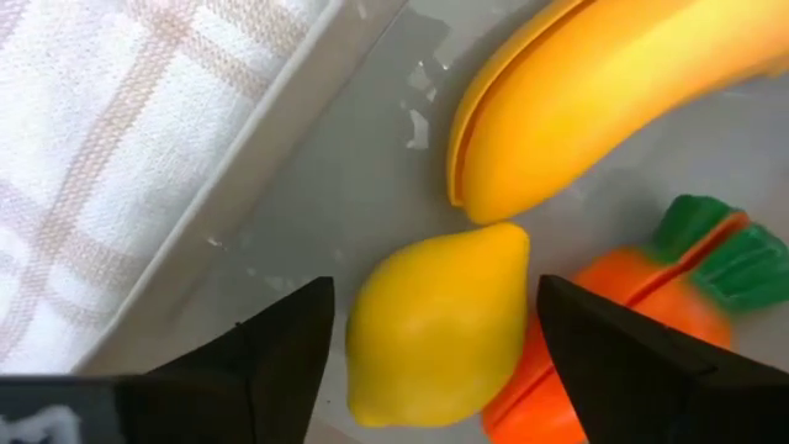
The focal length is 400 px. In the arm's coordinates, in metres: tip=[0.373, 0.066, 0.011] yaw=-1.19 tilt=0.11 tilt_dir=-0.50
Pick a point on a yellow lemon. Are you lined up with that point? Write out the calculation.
Yellow lemon: at (437, 324)
Where the gripper would land: (435, 294)
Gap right in the picture ≈ -0.003 m
Gap up in the picture ≈ 0.002 m
Picture right, in the arm's axes = (cos(yaw), sin(yaw)) = (cos(-1.19), sin(-1.19)) = (0.372, -0.928)
Picture up, in the arm's axes = (-sin(yaw), cos(yaw)) = (0.928, 0.372)
Move = gap right × picture right + gap up × picture up = -0.003 × (0.372, -0.928) + 0.002 × (0.928, 0.372) = (0.001, 0.004) m
Goal = tip + move = (0.373, 0.066) + (0.001, 0.004) = (0.374, 0.070) m
Distance to move = √(0.001² + 0.004²) = 0.004 m
Lined up (within 0.02 m)? 0.004 < 0.02, so yes
